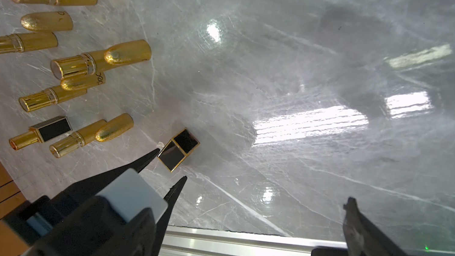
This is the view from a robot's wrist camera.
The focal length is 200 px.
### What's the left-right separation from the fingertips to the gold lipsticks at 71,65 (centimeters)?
15.3 cm to the left.

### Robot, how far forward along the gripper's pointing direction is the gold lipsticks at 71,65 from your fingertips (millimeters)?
105 mm.

